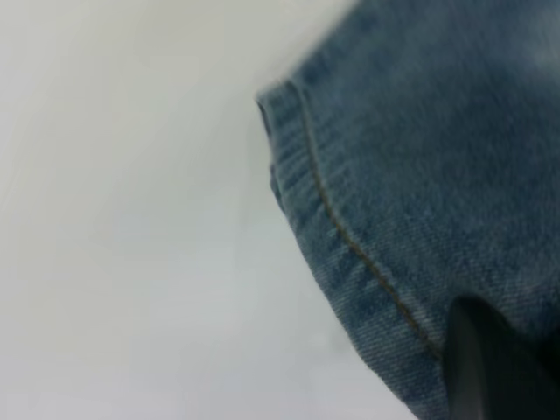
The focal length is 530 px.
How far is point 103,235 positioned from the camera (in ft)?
0.993

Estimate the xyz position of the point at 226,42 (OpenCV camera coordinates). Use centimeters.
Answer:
(-2.9, -8.5, 26.2)

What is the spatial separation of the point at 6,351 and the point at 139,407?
9.7cm

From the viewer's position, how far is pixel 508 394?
88 mm

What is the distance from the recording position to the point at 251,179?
0.269 meters

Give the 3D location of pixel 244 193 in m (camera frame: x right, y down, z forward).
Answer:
(-0.021, -0.011, 0.271)

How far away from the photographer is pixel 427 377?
134mm

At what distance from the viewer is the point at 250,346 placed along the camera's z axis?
28.0 cm

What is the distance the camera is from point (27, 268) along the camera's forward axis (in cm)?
32.2

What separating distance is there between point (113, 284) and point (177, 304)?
0.041 meters

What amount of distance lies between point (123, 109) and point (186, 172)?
49 mm

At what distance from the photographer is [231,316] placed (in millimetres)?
282

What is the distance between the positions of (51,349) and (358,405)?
186mm

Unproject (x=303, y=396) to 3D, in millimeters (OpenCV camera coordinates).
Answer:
(9, 92, 273)

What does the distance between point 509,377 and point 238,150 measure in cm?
19.7

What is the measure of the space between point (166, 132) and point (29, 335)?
6.15 inches

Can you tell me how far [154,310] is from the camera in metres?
0.298

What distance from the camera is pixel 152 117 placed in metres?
0.282
